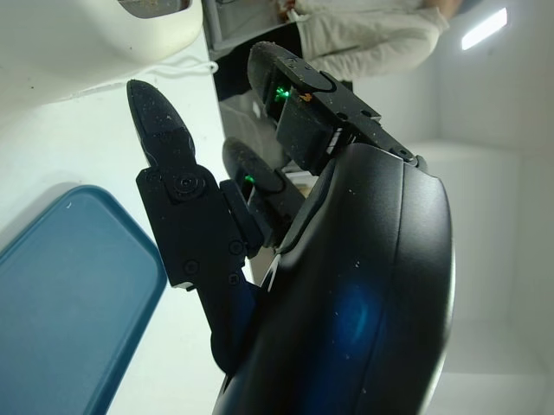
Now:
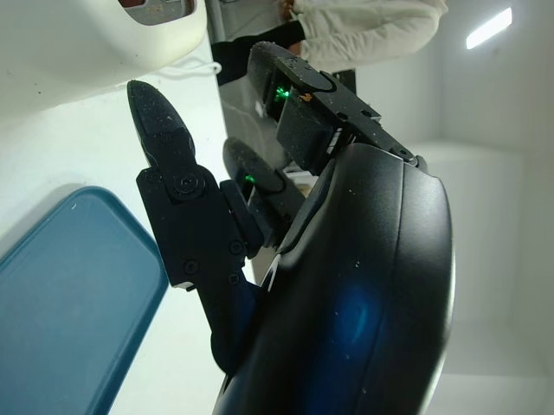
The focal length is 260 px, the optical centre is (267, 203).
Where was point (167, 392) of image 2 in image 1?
[165, 393]
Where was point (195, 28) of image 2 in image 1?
[190, 24]
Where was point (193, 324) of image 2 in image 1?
[191, 324]
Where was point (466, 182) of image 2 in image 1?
[463, 182]
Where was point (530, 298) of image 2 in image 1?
[528, 297]
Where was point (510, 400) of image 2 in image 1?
[509, 399]
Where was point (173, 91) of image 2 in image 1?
[170, 89]
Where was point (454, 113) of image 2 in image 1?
[451, 113]
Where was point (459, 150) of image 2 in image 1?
[456, 150]
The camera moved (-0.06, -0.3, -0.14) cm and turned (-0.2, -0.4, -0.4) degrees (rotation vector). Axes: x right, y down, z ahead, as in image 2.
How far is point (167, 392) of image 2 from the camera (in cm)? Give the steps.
Same point in image 1: (165, 393)
Lens distortion: small
Without the rotation = (165, 393) rotated by (0.2, 0.4, 0.4) degrees = (166, 390)
Shift in y = 390 − 392 = -2 px, too small to triangulate
Depth by eye ≈ 33.7 cm
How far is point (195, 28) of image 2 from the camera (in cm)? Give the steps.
Same point in image 1: (190, 24)
Lens distortion: small
Without the rotation = (190, 24) rotated by (0.2, 0.4, 0.4) degrees = (193, 22)
Shift in y = 22 − 28 = -6 px, too small to triangulate
Depth by eye ≈ 16.2 cm
